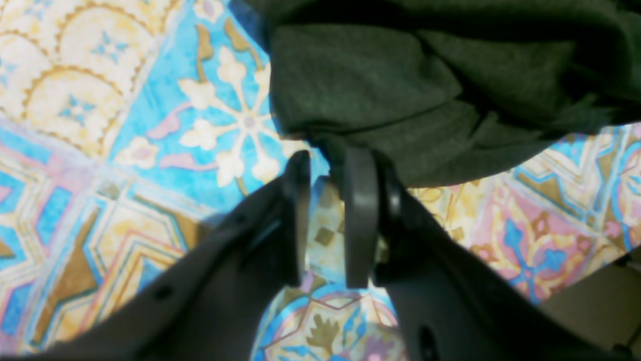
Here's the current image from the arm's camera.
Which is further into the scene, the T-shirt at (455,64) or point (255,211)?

The T-shirt at (455,64), I'd say.

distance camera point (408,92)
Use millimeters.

Maybe 146 millimeters.

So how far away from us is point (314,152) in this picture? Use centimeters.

I'd estimate 14.9 centimeters.

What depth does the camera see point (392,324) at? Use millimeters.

It's about 162 millimeters away.

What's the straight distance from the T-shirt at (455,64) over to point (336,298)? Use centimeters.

About 12.8 centimeters apart.

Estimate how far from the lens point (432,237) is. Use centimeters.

I'd estimate 7.6 centimeters.

